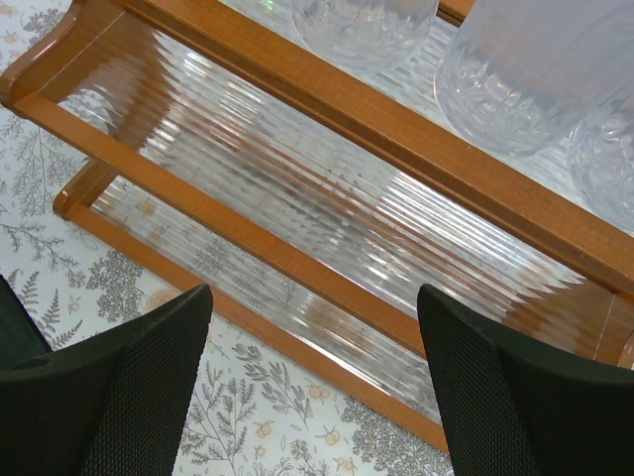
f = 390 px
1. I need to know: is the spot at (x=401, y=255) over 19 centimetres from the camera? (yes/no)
yes
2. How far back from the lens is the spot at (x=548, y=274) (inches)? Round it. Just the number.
19
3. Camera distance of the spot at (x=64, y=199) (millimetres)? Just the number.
392
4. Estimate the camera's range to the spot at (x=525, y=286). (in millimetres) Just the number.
468
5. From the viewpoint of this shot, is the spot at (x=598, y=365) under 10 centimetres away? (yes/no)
yes
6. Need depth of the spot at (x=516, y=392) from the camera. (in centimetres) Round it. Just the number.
8
